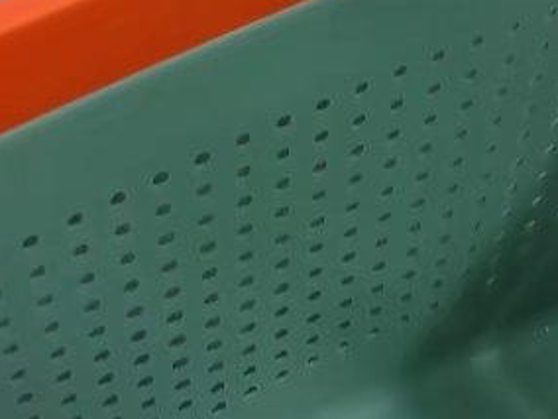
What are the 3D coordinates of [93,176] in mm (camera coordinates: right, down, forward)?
(-35, -6, 225)

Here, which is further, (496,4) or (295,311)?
(295,311)

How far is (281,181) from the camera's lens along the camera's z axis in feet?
0.86

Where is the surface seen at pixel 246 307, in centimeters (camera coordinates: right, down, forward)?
(-0.8, 2.4, 29.0)

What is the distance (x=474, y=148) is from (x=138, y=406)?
0.10 metres

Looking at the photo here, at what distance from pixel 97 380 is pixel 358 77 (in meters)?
0.09

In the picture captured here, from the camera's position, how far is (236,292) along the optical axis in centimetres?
28.2

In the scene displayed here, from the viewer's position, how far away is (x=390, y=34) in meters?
0.25

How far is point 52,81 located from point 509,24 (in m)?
0.11

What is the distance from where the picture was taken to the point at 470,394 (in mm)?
359

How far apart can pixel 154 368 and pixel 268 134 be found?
2.81 inches

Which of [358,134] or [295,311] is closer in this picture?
[358,134]

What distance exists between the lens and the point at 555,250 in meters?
0.36

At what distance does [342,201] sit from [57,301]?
0.07 meters

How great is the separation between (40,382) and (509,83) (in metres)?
0.13

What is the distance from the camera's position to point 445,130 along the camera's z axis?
0.28 meters

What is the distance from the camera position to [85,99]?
0.21 meters

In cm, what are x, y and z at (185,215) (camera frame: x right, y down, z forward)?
(-2.0, 0.1, 25.0)

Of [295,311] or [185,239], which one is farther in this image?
[295,311]

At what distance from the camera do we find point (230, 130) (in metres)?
0.24

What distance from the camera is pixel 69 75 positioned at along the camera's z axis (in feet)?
0.67
